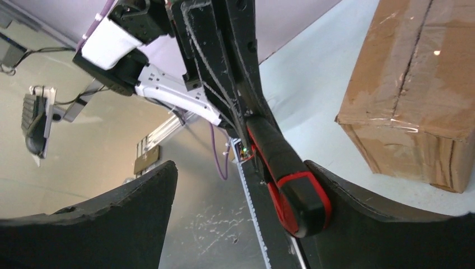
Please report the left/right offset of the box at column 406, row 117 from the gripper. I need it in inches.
Just about 7.1 in to the right.
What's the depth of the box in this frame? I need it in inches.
About 10.2 in.
